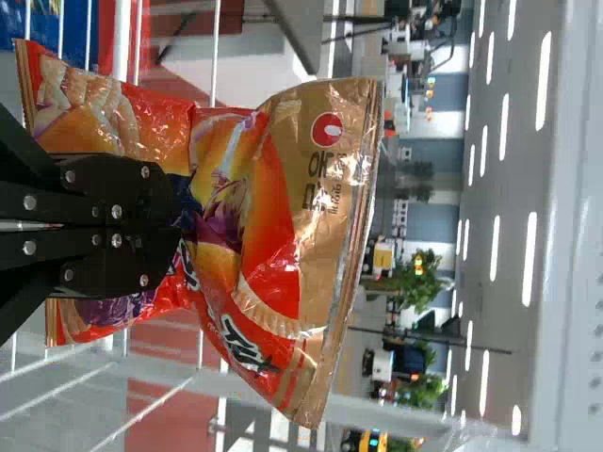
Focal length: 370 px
estimated depth of the orange bag near (x=283, y=236) (inches):
4.8
camera-to-spot at (x=300, y=407) distance (inches):
5.0
estimated 3D distance, the spot at (x=105, y=277) to the orange bag near (x=283, y=236) (inches):
2.4
the spot at (x=265, y=49) depth estimate (inches):
61.9
depth at the spot at (x=339, y=403) (inches):
10.5
